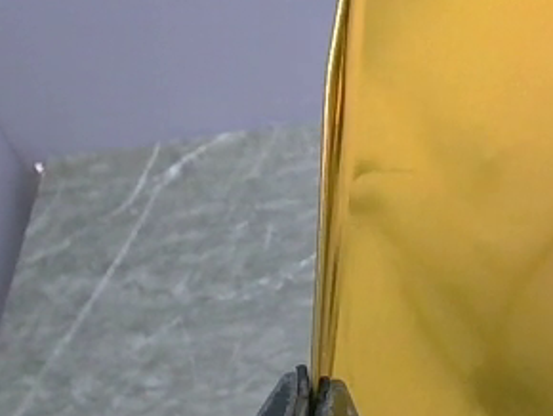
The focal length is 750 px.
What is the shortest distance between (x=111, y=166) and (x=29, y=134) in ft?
0.28

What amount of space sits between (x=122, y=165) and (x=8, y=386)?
24.2 cm

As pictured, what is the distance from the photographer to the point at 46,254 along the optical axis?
2.236 feet

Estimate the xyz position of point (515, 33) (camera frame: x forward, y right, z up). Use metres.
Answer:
(0.151, 0.048, 0.035)

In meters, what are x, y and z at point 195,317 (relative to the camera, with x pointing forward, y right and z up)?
(0.599, -0.064, -0.088)

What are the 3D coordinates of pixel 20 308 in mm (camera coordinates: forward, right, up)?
(646, -215, -86)

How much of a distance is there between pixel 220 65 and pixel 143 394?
0.968 feet

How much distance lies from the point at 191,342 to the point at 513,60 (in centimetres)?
46.7

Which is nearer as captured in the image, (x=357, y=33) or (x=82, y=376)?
(x=357, y=33)

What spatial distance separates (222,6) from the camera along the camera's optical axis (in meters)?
0.64

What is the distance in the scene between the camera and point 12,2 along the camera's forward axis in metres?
0.65

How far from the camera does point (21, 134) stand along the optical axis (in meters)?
0.75

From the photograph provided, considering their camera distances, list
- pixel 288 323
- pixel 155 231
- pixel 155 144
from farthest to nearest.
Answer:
pixel 155 144 > pixel 155 231 > pixel 288 323

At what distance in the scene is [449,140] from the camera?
15.0cm

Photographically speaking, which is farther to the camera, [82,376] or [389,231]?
[82,376]

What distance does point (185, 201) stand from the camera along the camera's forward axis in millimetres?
689

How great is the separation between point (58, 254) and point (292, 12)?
0.29m

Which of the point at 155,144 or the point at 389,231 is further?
the point at 155,144

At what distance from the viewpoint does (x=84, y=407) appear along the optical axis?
0.56 meters

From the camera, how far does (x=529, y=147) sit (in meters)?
0.15

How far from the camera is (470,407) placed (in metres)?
0.15

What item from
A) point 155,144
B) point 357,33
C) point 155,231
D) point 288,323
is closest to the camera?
point 357,33

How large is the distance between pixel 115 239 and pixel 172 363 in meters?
0.15
